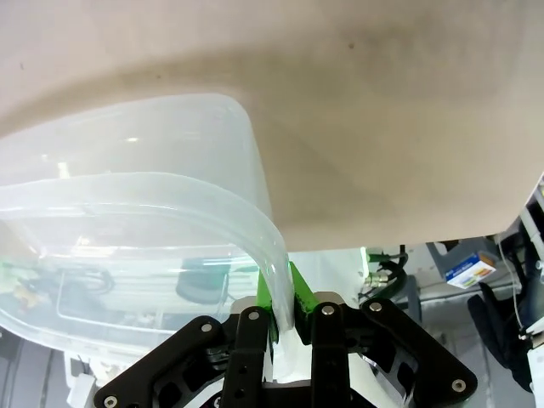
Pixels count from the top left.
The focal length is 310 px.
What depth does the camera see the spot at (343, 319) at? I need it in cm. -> 10.7 cm.
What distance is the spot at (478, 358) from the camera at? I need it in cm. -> 195.6 cm.
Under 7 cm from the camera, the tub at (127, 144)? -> No.
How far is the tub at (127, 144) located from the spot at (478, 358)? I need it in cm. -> 281.0 cm.
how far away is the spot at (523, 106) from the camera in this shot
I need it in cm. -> 15.0 cm.
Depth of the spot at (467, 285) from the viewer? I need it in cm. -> 127.9 cm.
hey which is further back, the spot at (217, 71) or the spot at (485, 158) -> The spot at (485, 158).
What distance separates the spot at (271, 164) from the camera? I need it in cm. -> 20.1 cm.
